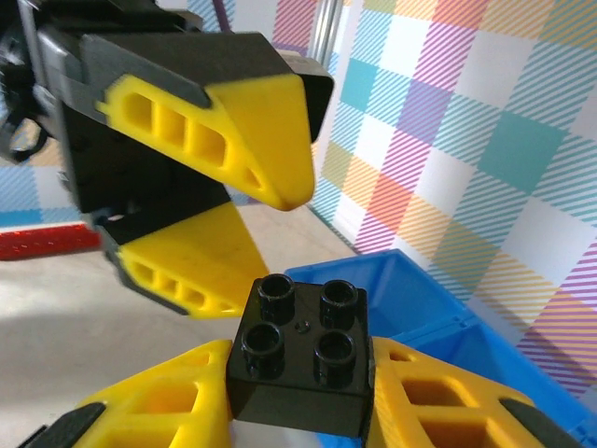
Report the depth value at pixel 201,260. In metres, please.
Pixel 201,260 sits about 0.15 metres away.
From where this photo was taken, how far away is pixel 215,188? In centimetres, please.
That's 19 centimetres.
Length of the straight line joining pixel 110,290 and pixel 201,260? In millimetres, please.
approx 455 millimetres
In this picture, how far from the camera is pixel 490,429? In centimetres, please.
I'd estimate 6 centimetres.
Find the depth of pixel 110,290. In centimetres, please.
About 53 centimetres from the camera.
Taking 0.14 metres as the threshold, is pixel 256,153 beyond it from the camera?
no
